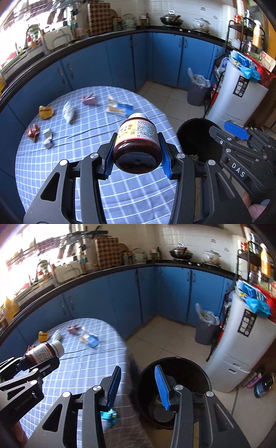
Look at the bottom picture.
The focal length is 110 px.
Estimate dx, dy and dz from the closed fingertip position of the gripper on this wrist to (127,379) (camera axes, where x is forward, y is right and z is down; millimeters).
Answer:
(95, -24, 51)

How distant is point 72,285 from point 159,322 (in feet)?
3.830

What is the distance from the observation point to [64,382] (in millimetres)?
213

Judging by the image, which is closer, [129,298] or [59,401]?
[59,401]

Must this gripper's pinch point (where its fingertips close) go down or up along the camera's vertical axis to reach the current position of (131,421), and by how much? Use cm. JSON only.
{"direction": "down", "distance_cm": 13.4}

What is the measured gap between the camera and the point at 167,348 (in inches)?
42.41

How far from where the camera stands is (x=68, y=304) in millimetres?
558

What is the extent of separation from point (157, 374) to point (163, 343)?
3.497 feet

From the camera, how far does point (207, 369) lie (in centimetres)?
68.2

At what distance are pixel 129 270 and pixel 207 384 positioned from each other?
1023 mm

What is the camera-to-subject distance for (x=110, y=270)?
703mm

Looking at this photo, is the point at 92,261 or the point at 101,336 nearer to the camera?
the point at 101,336

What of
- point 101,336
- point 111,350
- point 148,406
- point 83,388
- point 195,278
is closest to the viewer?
point 83,388

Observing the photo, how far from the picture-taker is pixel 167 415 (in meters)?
0.348

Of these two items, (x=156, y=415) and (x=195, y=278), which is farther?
(x=195, y=278)

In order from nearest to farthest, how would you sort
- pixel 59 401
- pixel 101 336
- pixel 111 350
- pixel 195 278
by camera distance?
1. pixel 59 401
2. pixel 111 350
3. pixel 101 336
4. pixel 195 278

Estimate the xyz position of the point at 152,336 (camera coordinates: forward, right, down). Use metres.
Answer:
(1.230, 0.172, -0.046)

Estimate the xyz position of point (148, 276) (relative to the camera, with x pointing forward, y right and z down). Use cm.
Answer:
(105.6, 12.0, -74.8)

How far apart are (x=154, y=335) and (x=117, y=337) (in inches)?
37.80

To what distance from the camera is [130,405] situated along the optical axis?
0.199m

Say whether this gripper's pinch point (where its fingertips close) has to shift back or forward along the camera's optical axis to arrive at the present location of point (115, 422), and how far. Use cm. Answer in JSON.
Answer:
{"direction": "forward", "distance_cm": 2.5}

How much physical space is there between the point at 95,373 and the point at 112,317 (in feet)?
2.479

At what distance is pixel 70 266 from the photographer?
70.5 centimetres

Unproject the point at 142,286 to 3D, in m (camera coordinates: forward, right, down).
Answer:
(1.057, 0.052, -0.606)

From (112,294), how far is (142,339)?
1.995 feet

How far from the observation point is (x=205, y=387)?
0.819 ft

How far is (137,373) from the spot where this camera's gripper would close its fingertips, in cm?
25.1
